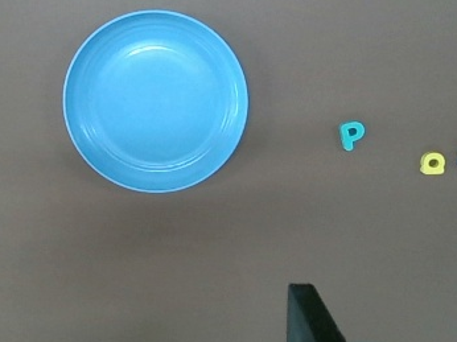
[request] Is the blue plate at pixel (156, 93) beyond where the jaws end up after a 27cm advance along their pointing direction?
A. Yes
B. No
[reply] A. Yes
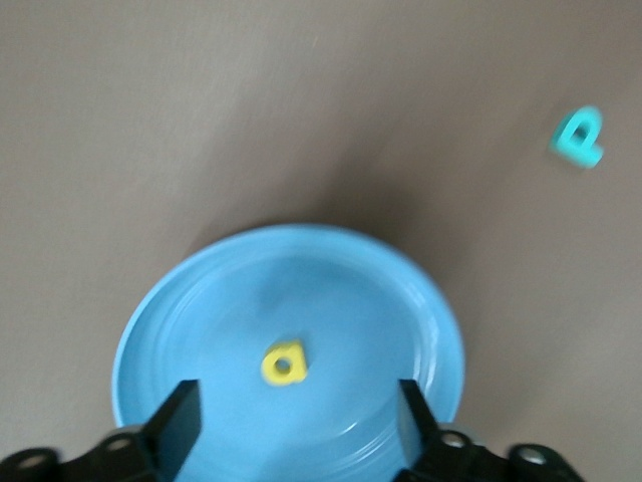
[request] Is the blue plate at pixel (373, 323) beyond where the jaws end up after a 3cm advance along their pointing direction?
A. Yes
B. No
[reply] A. Yes
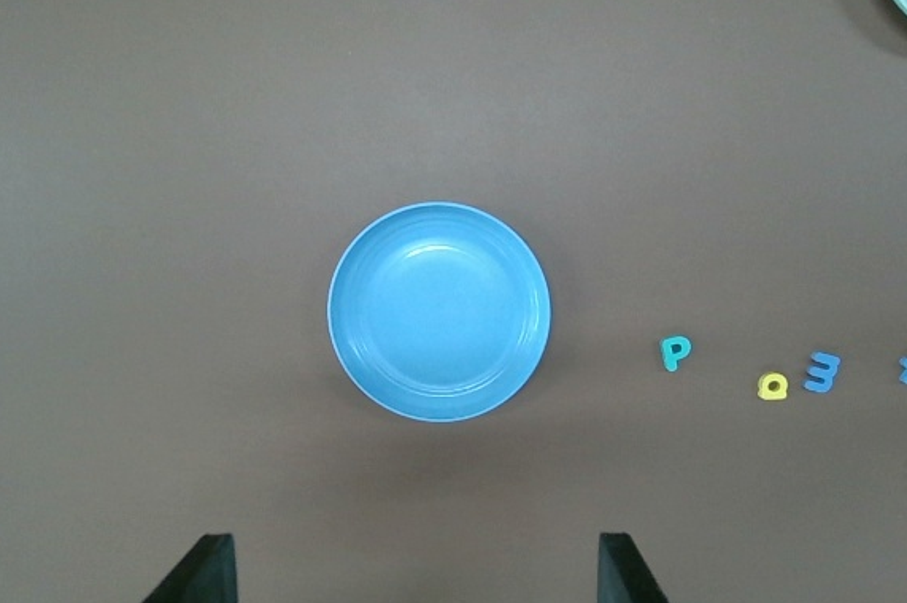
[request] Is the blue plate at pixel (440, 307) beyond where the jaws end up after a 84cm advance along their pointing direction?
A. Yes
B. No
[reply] B. No
